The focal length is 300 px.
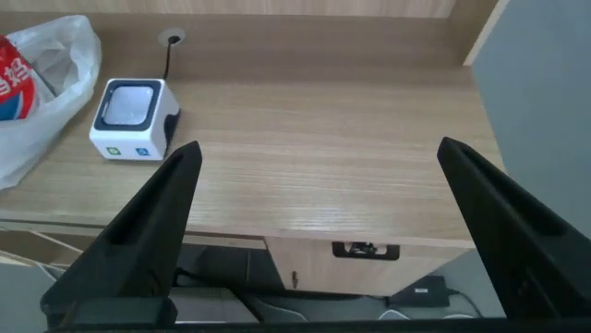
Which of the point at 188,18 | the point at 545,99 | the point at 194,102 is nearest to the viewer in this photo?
the point at 194,102

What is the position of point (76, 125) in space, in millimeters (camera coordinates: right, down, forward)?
(-370, -68, 504)

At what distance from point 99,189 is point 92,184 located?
0.015 m

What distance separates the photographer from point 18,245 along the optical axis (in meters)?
0.878

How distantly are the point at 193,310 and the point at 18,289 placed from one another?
625 millimetres

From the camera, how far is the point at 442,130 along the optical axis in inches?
19.22

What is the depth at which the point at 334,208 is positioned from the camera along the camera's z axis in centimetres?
42.4

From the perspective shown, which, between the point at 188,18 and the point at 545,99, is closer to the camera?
the point at 188,18

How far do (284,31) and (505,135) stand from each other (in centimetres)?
117.8

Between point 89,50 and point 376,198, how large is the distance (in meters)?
0.541

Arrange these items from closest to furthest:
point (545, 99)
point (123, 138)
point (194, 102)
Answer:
point (123, 138), point (194, 102), point (545, 99)

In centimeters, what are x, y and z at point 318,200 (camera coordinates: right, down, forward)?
(3.2, 4.9, 43.0)

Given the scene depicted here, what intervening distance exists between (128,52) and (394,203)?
0.571 meters

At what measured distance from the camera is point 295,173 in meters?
0.451

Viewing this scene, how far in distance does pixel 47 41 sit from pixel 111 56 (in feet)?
0.335

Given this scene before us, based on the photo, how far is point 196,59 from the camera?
0.579 meters

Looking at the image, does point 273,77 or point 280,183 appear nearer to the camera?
point 280,183

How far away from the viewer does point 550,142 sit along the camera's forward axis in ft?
4.229

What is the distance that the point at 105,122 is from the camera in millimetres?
436

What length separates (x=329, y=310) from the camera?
1.018 m

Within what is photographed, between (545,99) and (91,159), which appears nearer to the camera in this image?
(91,159)

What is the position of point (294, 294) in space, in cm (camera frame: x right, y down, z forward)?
(-0.5, 44.8, 104.6)

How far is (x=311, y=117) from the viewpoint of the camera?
50.4 cm
